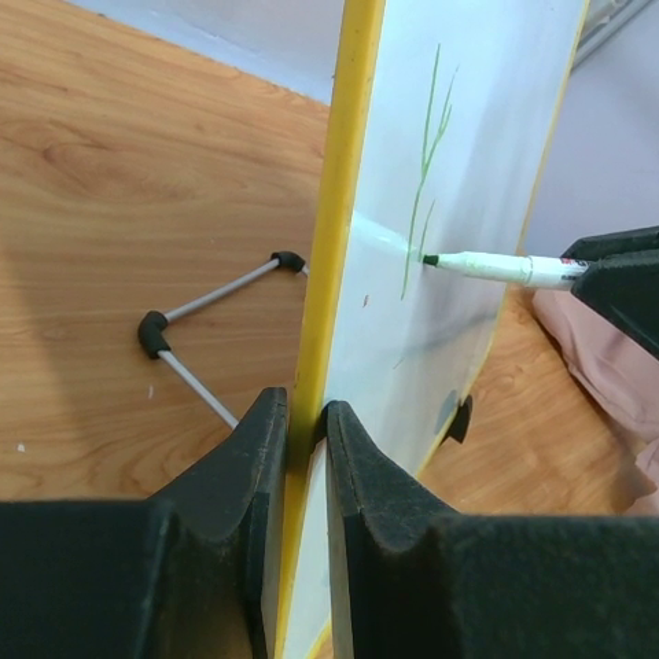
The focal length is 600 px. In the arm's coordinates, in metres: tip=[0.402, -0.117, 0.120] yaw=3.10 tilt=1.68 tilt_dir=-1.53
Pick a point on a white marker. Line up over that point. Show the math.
White marker: at (532, 271)
Where the gripper would land: (307, 409)
Error right in the image ≈ 0.053 m
Error up in the image ≈ 0.053 m
Image right, in the arm's axes = (cos(yaw), sin(yaw)) = (cos(3.10), sin(3.10)) = (-0.999, 0.042)
Image up, in the arm's axes = (-sin(yaw), cos(yaw)) = (-0.042, -0.999)
Move = error right * image right + error up * image up = 0.053 * (-0.999, 0.042) + 0.053 * (-0.042, -0.999) = (-0.055, -0.051) m
Goal = tip + move = (0.402, -0.117) + (-0.055, -0.051) = (0.347, -0.168) m
Distance to move = sqrt((-0.055)^2 + (-0.051)^2) = 0.075 m
Already lined up (within 0.02 m)? 0.075 >= 0.02, so no
